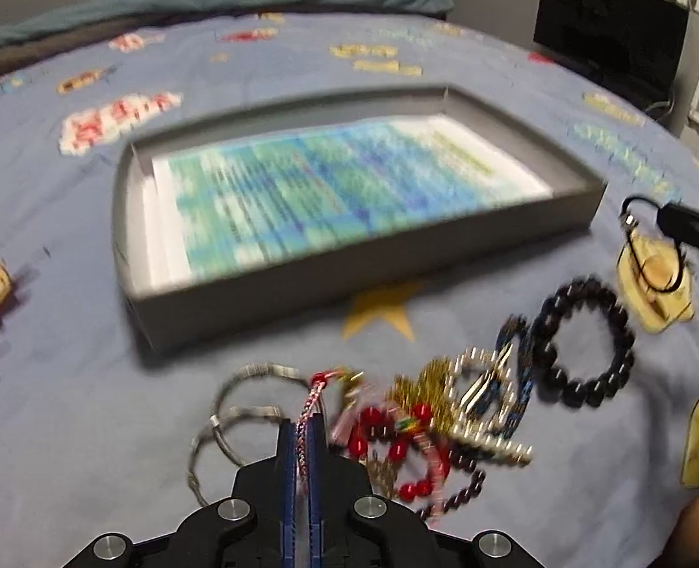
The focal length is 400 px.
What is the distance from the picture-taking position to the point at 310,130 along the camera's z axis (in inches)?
12.60

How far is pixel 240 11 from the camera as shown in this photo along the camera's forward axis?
952mm

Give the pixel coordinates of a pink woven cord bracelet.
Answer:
(306, 409)

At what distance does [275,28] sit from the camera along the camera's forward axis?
774 millimetres

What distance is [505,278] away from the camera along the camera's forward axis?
217 millimetres

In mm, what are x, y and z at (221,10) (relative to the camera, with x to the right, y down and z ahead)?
(-339, -816, 930)

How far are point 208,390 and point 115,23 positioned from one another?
116.3 centimetres

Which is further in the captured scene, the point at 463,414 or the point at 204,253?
the point at 204,253

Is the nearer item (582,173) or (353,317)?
(353,317)

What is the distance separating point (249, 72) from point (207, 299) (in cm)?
44.9

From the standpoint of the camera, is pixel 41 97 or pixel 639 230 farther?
pixel 41 97

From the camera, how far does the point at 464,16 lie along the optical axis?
6.314 feet

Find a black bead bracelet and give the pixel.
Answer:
(585,344)

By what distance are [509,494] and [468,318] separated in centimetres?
9.0

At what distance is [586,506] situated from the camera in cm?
14.8

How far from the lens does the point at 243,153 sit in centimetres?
29.3

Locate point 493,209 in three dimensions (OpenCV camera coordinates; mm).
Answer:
(72, -38, 188)

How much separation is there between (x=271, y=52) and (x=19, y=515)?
2.223 feet

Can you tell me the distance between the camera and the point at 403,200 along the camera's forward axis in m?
0.255

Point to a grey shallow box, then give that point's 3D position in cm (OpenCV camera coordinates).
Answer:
[355, 279], at (0.3, -0.2, 18.2)
